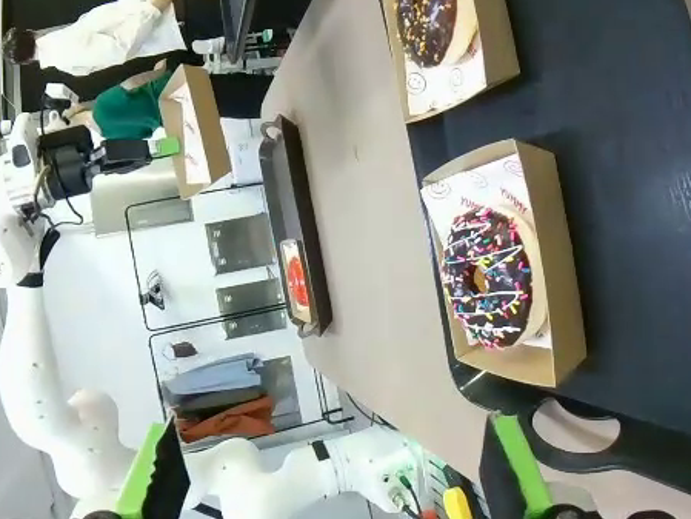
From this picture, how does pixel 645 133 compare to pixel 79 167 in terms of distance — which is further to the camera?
pixel 79 167

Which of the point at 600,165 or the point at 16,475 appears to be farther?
the point at 16,475

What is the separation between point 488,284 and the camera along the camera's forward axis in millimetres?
345

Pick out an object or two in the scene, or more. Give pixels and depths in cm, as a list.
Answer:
- sprinkled donut (490, 279): 34.2 cm

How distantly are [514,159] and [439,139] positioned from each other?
0.14 m

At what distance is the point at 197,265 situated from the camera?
14.823 feet

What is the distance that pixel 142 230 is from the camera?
4392 millimetres

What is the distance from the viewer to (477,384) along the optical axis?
1.388ft

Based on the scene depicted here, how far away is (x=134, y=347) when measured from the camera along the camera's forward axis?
4308mm

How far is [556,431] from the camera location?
336 millimetres

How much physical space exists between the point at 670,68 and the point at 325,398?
4598 mm

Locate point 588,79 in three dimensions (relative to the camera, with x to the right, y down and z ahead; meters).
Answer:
(0.132, -0.098, 0.273)

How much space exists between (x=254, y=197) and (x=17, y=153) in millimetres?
4113

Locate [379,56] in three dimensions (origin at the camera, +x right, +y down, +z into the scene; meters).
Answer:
(0.035, -0.206, 0.541)

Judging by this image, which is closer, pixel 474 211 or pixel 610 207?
pixel 610 207

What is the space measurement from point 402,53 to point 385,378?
432mm

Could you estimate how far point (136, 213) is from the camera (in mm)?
4367

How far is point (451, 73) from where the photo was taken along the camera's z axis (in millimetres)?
353
